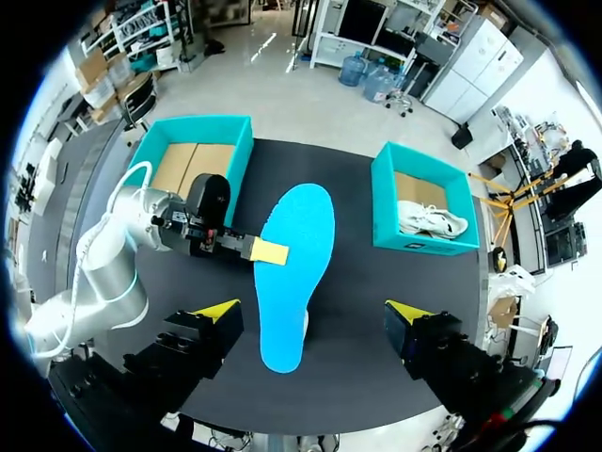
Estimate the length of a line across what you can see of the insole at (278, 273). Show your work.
Real span ≈ 7.8 cm
Endpoints: (254, 266), (317, 284)
Span in the image = √((317 − 254)² + (284 − 266)²) = 66 px
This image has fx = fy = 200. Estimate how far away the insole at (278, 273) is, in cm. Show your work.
Distance from the camera = focal length × real span ÷ span in the image = 200 × 7.8 ÷ 66 = 23.6 cm
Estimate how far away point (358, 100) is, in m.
1.877
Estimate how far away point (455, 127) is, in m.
2.191
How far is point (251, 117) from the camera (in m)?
1.584
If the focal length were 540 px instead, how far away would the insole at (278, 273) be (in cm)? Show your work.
Distance from the camera = focal length × real span ÷ span in the image = 540 × 7.8 ÷ 66 = 63.8 cm
